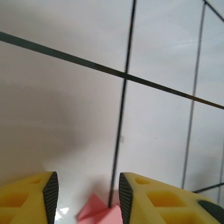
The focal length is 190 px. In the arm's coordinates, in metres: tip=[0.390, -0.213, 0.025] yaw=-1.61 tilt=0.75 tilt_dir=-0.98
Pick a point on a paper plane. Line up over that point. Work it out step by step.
Paper plane: at (98, 212)
Spot straight below the gripper: (71, 170)
Error right in the image ~ 0.021 m
Error up in the image ~ -0.033 m
Image right, in the arm's axes = (cos(yaw), sin(yaw)) = (cos(-1.61), sin(-1.61)) = (-0.039, -0.999)
Image up, in the arm's axes = (-sin(yaw), cos(yaw)) = (0.999, -0.039)
Move = error right * image right + error up * image up = 0.021 * (-0.039, -0.999) + (-0.033) * (0.999, -0.039) = (-0.034, -0.020) m
New position = tip + move = (0.390, -0.213) + (-0.034, -0.020) = (0.356, -0.233) m
Length of the move = sqrt((-0.034)**2 + (-0.020)**2) = 0.039 m
Lined up before the move (within 0.02 m)? 0.039 >= 0.02, so no
